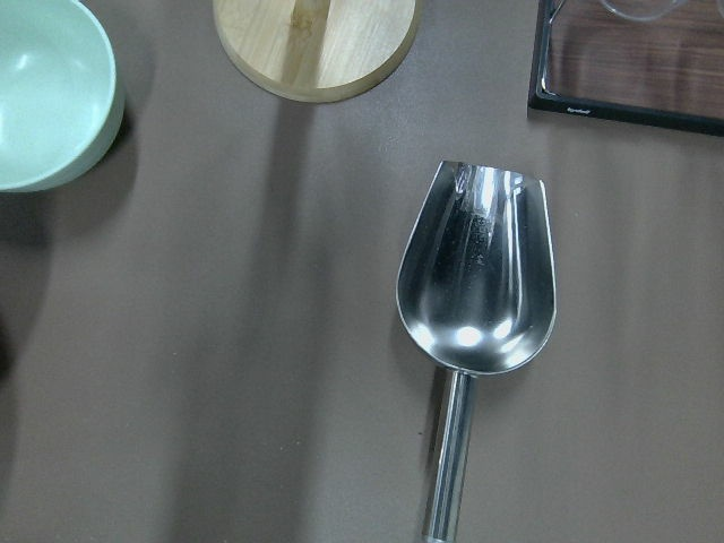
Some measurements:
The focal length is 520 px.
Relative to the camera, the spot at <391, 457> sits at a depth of 340 millimeters.
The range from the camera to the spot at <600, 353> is 349 millimeters.
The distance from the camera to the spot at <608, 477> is 339 millimeters.
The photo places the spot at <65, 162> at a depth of 306 millimeters.
